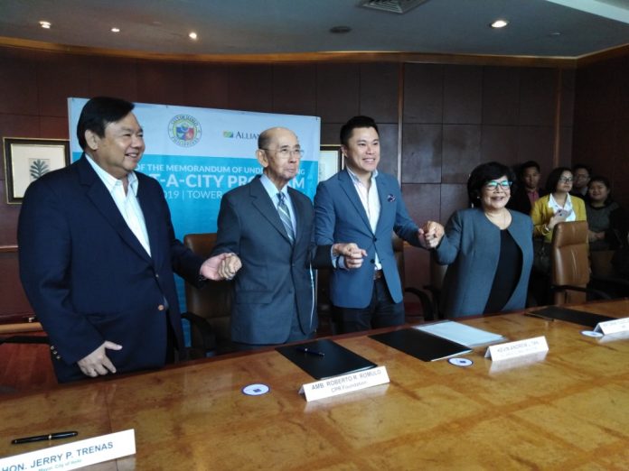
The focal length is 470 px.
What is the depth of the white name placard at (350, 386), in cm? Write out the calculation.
Edges: (301, 393), (387, 373)
Physical span: about 24.2 cm
Span in the image = sqrt((387 - 301)^2 + (393 - 373)^2) = 88 px
Depth = focal length * physical span / span in the image = 470 * 24.2 / 88 = 129.2 cm
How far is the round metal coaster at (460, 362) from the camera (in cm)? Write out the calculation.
Edges: (448, 361), (473, 363)
Physical span: about 8.0 cm
Span in the image = sqrt((473 - 448)^2 + (363 - 361)^2) = 25 px
Depth = focal length * physical span / span in the image = 470 * 8.0 / 25 = 150.4 cm
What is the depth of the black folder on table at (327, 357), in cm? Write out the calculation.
Edges: (276, 348), (377, 365)
Physical span: about 32.5 cm
Span in the image = sqrt((377 - 276)^2 + (365 - 348)^2) = 102 px
Depth = focal length * physical span / span in the image = 470 * 32.5 / 102 = 149.8 cm
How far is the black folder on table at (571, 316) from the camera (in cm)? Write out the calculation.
Edges: (527, 313), (614, 318)
Physical span: about 38.6 cm
Span in the image = sqrt((614 - 527)^2 + (318 - 313)^2) = 87 px
Depth = focal length * physical span / span in the image = 470 * 38.6 / 87 = 208.5 cm
